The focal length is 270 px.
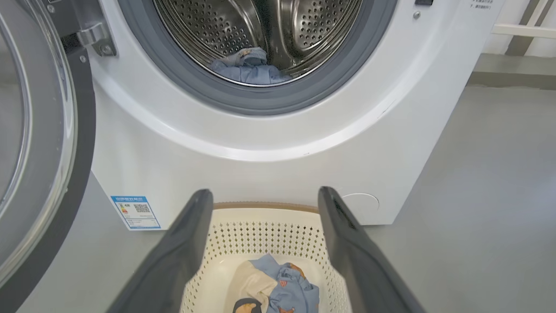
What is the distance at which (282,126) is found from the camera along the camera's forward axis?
412 mm

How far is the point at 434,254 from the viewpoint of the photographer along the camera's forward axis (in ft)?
1.794

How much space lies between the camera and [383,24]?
12.57 inches

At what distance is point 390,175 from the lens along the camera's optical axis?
47.6cm

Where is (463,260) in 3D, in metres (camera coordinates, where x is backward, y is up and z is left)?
(-0.538, -0.209, -0.373)

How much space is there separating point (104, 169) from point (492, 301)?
715mm

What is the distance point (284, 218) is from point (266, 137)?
0.505 ft

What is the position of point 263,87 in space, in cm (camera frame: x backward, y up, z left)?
(-38.8, 10.1, 2.1)

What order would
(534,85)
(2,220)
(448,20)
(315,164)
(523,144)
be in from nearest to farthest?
(2,220) → (448,20) → (315,164) → (523,144) → (534,85)

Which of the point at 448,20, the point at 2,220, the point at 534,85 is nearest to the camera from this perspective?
the point at 2,220

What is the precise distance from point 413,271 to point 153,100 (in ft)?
1.806

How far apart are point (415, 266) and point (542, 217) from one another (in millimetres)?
376

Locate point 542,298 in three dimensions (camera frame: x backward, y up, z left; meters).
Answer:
(-0.483, -0.264, -0.493)

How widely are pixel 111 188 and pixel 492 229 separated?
2.577ft

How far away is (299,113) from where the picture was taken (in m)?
0.400

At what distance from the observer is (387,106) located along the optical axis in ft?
1.250

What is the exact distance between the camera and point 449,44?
1.058 ft

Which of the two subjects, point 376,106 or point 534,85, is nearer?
point 376,106

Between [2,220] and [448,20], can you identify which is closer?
[2,220]

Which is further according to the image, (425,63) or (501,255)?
(501,255)

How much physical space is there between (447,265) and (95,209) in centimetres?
76.2

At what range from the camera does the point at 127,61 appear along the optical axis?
0.328 meters

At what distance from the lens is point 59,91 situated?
0.191m
